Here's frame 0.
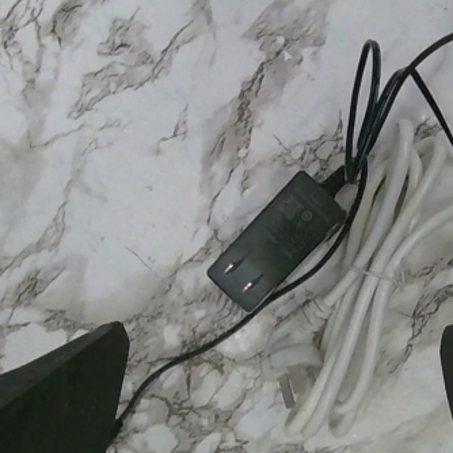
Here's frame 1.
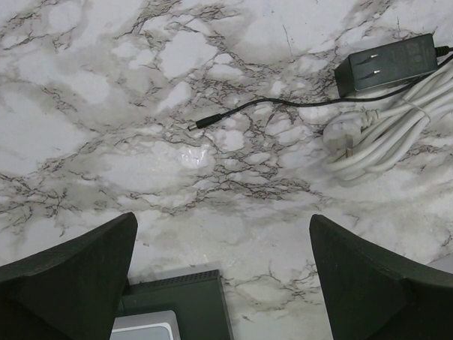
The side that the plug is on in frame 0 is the right.
